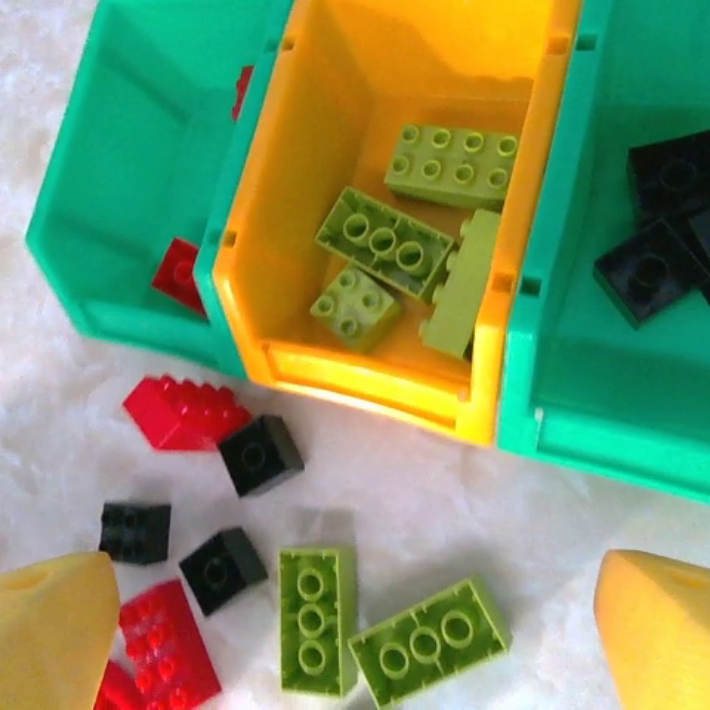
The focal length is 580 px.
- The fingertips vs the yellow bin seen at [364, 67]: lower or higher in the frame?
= lower
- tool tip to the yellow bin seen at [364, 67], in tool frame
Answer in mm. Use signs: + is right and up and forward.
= [6, 79, 256]
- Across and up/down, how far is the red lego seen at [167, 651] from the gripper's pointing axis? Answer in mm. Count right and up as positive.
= [-95, -188]
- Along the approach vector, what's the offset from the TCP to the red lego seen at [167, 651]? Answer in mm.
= 132
